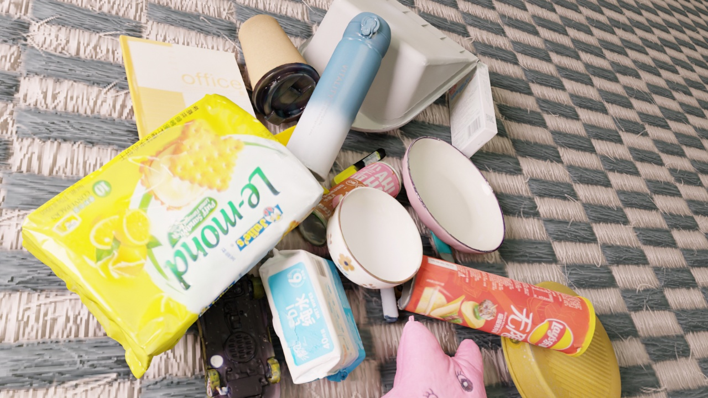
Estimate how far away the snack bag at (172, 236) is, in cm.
47.2
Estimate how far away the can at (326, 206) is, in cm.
63.8
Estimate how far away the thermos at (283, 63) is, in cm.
67.9
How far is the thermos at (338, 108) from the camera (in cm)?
64.3
